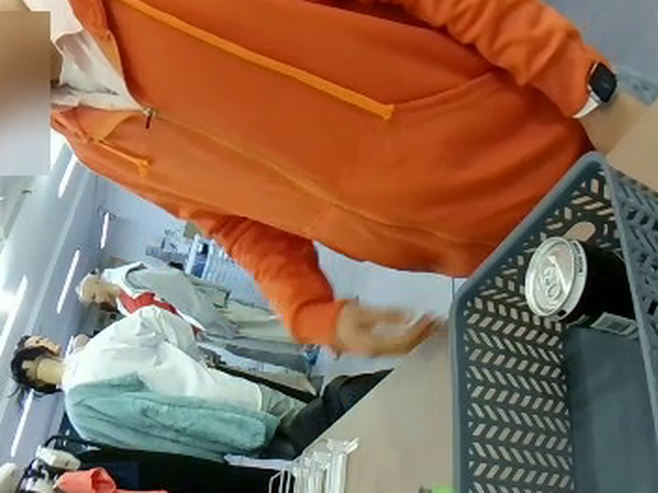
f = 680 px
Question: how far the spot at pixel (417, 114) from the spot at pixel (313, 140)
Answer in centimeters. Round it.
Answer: approximately 11 cm

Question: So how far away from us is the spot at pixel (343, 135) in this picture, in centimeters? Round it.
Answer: approximately 66 cm

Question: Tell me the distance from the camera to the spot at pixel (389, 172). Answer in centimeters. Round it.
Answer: approximately 68 cm

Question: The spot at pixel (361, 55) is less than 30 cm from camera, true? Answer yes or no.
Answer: no

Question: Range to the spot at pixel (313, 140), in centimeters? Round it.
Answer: approximately 66 cm

